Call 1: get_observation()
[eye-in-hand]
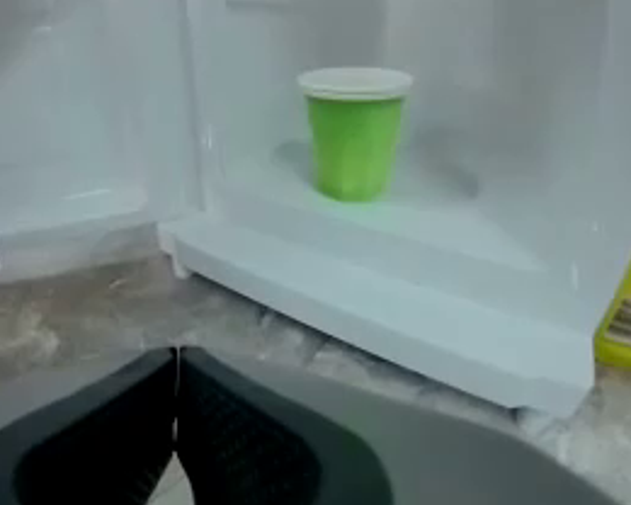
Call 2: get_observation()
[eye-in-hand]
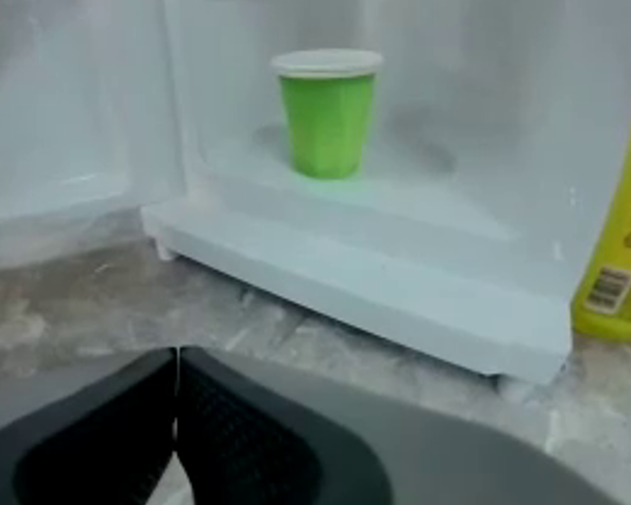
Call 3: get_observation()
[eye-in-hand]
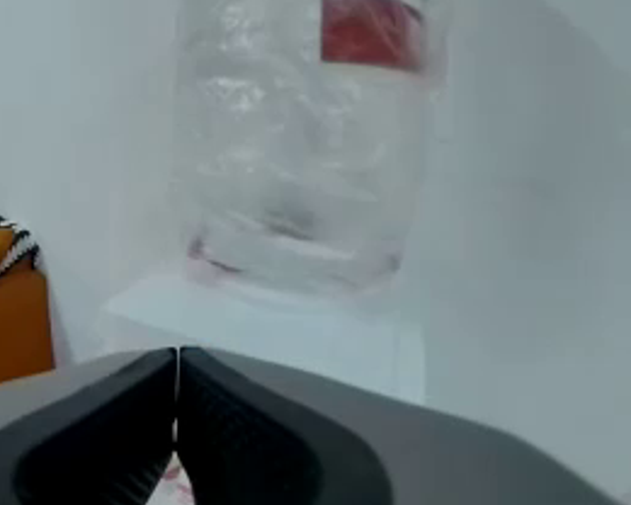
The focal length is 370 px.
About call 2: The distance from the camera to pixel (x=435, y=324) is 20.7 cm.
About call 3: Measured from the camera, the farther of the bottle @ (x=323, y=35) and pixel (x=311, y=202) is pixel (x=311, y=202).
